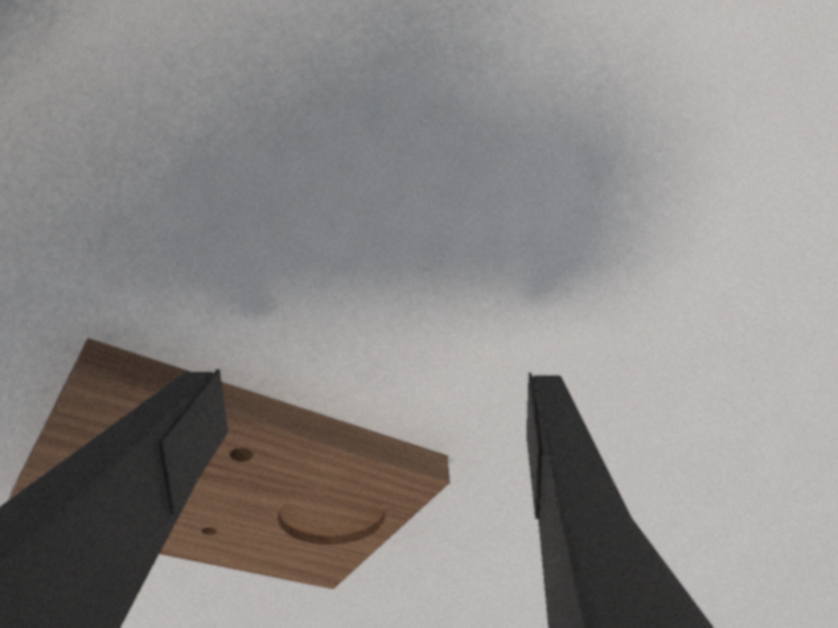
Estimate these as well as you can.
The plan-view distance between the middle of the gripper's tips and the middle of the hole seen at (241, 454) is 7.1 cm.
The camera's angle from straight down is 43°.
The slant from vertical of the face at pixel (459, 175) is 90°.
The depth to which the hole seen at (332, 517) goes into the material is 0.3 cm.
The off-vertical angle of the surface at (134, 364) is 0°.
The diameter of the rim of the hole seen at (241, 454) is 0.7 cm.
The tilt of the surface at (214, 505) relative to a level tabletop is 0°.
